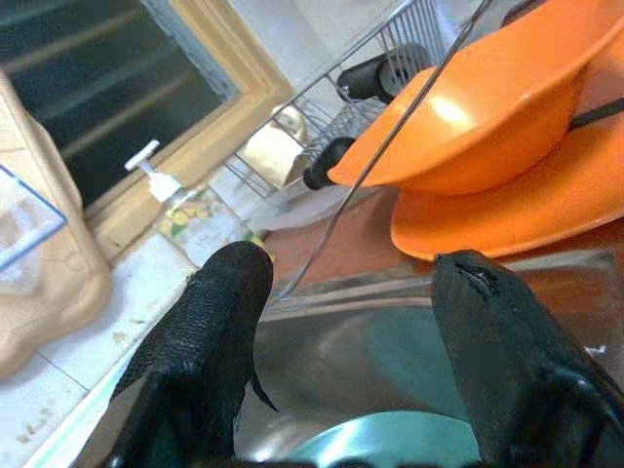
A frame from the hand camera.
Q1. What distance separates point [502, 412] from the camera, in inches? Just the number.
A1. 2.6

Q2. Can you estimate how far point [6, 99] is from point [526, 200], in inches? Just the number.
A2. 21.7

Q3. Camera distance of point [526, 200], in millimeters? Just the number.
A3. 213

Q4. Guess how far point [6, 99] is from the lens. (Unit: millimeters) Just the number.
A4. 453

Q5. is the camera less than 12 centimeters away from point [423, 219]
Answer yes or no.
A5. No

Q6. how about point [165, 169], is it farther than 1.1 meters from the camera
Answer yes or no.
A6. No

